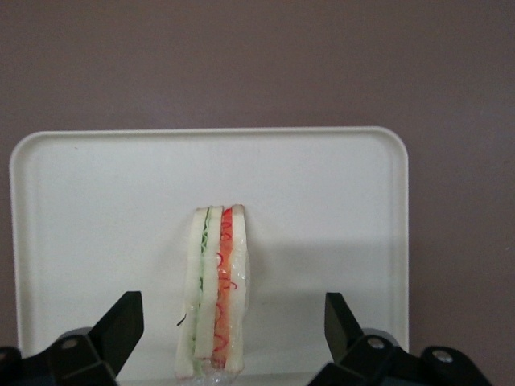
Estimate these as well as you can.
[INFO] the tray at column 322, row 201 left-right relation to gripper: right
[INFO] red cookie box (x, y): no red cookie box in view
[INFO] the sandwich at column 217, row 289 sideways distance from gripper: 2.1 cm to the left
